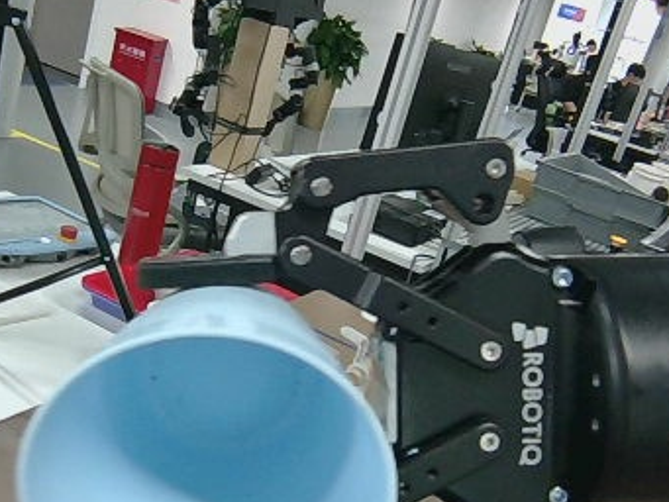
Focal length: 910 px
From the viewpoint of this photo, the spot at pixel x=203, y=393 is 10.5 inches away.
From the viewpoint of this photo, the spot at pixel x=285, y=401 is 10.4 inches away.
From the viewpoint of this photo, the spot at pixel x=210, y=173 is 91.6 inches away.
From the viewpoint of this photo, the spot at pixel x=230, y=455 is 10.5 inches away.
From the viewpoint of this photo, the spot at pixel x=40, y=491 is 7.7 inches away.
